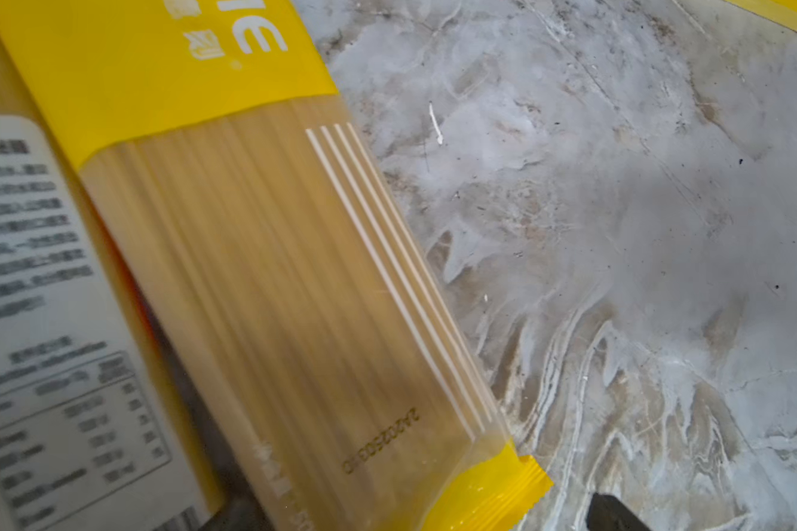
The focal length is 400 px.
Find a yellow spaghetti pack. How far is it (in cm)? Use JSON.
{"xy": [150, 27], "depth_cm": 11.4}
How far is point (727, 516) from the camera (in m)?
0.213
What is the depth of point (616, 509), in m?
0.087
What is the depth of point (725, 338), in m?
0.239
